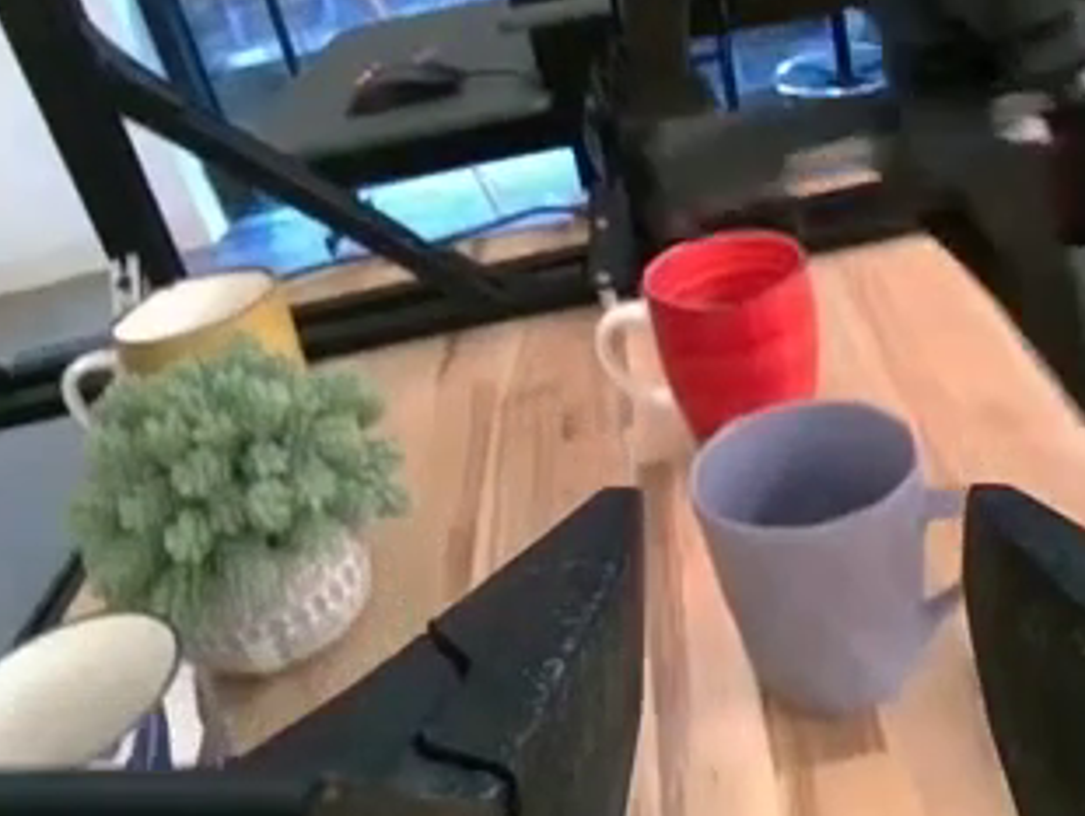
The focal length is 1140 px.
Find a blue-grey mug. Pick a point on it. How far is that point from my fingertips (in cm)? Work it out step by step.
Where the fingertips would meet: at (817, 532), depth ≈ 10.9 cm
Blue-grey mug: at (831, 541), depth ≈ 39.4 cm
Forward = object depth - fingertip depth = 39.4 - 10.9 = 28.5 cm
Right of the fingertips ≈ 3.2 cm
Down from the fingertips ≈ 5.2 cm
Distance = √(forward² + right² + down²) = √(28.5² + 3.2² + 5.2²) = 29.1 cm
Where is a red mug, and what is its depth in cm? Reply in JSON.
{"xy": [736, 323], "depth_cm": 55.1}
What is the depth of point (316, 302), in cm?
86.9
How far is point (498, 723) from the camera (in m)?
0.061
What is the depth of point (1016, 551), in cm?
9.0
